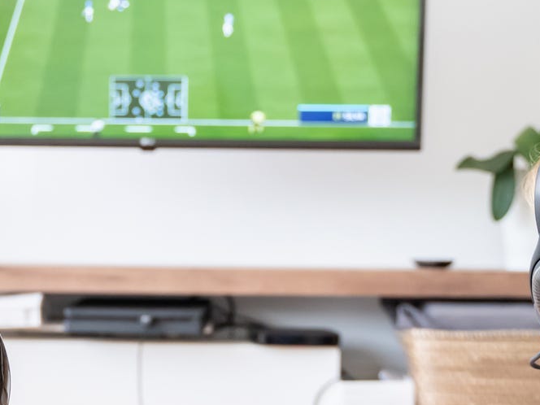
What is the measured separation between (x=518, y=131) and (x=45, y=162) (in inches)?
46.9

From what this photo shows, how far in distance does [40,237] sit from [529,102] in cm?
127

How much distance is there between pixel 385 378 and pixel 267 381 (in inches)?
10.6

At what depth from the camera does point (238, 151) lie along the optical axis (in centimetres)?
240

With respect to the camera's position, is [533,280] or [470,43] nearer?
[533,280]

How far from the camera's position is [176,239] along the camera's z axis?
7.86 ft

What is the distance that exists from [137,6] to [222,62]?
0.23 m

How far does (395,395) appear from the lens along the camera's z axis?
2135 mm

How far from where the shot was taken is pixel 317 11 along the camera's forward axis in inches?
87.2

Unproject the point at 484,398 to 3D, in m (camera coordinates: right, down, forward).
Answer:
(0.45, 0.42, 2.09)

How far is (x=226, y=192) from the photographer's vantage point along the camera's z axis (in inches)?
94.6

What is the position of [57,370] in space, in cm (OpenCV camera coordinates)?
(-49, 39, 214)

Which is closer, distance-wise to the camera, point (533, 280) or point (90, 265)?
point (533, 280)

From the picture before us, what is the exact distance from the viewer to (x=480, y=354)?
208 centimetres

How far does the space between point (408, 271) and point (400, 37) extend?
0.54m

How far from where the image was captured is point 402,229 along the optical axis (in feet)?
8.02

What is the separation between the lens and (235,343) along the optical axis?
217 cm

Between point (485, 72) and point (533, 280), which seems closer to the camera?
point (533, 280)

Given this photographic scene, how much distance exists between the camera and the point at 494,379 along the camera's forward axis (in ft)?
6.86

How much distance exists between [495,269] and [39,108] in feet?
3.73

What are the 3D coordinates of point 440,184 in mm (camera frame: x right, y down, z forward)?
(421, -45, 2453)
